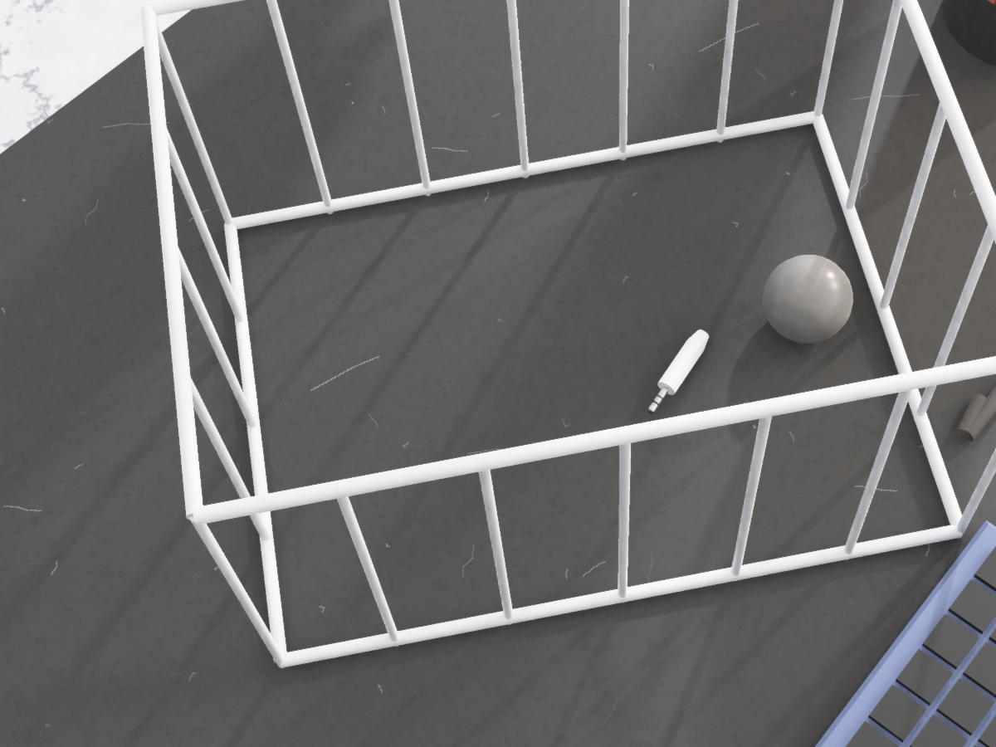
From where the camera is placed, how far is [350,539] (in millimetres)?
690

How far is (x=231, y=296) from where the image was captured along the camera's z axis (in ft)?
2.354

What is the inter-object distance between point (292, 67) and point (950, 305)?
31.6cm

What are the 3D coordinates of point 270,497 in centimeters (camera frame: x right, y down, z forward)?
(-7.5, 4.1, 52.4)

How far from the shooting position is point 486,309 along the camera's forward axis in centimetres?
74.1

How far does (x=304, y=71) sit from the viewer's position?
2.672 feet

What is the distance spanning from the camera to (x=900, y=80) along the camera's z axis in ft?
2.585

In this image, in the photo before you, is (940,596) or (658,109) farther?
(658,109)

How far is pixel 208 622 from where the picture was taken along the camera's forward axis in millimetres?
676

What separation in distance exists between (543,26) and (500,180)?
100 millimetres

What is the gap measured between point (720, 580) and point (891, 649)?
7.5 centimetres

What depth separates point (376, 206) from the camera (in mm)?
772

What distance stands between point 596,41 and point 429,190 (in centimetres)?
12.5

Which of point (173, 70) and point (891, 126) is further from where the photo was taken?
point (891, 126)

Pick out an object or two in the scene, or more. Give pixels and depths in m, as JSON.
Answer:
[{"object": "plug", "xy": [680, 368], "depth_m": 0.710}]

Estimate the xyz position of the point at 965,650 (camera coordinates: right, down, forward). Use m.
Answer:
(0.187, 0.111, 0.632)

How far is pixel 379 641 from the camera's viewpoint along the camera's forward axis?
0.660 metres

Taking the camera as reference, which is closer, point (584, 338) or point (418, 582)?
point (418, 582)
